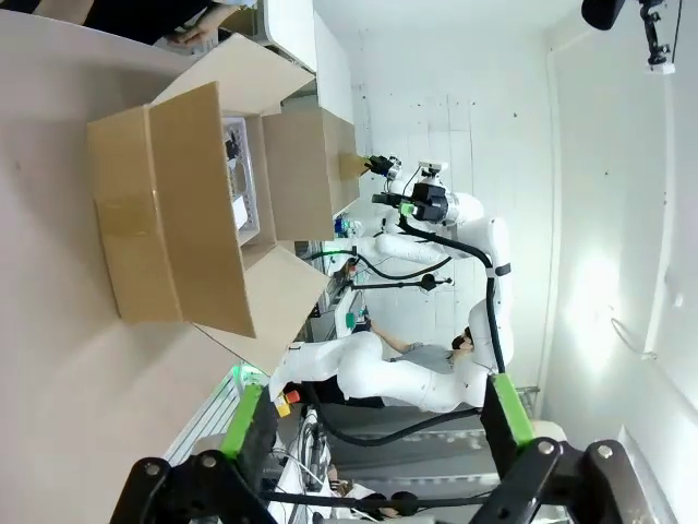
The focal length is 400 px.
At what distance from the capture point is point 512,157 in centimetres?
289.6

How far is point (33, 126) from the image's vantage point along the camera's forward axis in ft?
1.071

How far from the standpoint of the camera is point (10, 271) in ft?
1.038

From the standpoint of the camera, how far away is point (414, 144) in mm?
3020

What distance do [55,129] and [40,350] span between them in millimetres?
258

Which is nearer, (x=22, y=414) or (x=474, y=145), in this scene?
(x=22, y=414)

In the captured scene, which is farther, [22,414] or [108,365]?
[108,365]

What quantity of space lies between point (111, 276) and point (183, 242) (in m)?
0.148

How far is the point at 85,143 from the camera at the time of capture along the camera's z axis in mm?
411

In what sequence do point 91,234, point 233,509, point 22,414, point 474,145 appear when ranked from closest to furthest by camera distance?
point 233,509 → point 22,414 → point 91,234 → point 474,145

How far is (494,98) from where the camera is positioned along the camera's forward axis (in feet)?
9.214

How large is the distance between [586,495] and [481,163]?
10.500 feet

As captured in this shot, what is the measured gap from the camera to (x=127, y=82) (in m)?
0.470

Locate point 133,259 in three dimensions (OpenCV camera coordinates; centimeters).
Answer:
(-25.8, -1.4, 44.9)

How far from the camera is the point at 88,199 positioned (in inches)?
16.95

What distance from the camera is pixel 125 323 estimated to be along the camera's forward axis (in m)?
0.515

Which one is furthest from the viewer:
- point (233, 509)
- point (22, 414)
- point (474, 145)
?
point (474, 145)

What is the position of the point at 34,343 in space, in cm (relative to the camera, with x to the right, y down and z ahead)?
(-34.6, 8.2, 34.8)

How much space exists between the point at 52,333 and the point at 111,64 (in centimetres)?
36.3

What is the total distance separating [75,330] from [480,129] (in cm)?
311.2

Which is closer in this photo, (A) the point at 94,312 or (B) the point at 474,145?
(A) the point at 94,312

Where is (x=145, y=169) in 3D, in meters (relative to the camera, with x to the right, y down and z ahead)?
(-0.220, -0.114, 0.402)

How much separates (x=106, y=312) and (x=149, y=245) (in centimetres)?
13.3
